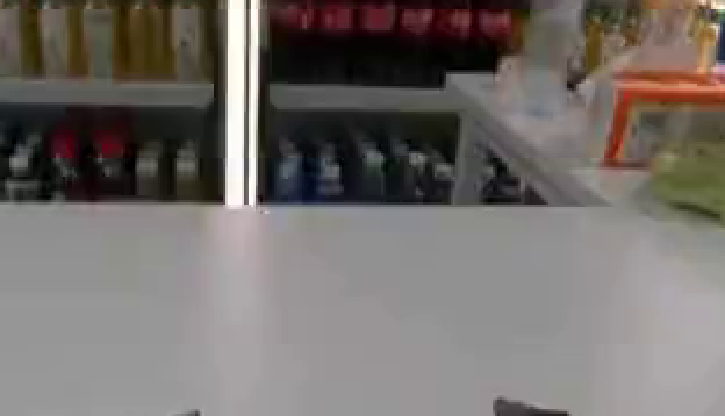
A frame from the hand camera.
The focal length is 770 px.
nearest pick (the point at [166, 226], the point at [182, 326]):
the point at [182, 326]
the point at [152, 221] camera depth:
589 mm
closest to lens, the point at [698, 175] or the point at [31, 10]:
the point at [698, 175]
